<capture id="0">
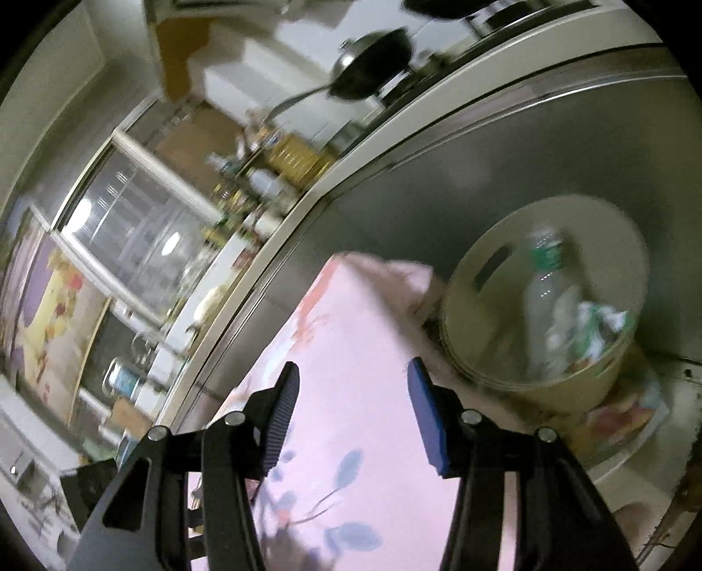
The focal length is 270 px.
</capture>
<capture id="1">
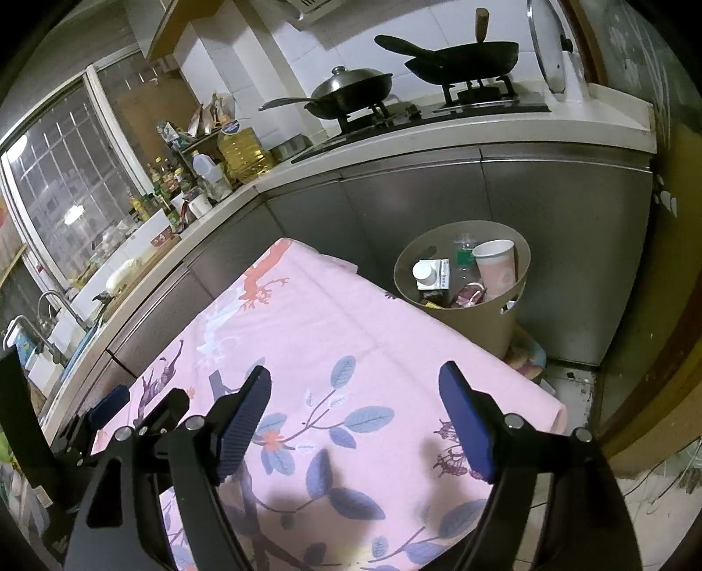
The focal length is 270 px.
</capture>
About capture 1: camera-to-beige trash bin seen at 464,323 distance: 12.8 inches
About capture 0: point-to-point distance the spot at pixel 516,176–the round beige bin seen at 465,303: 9.5 inches
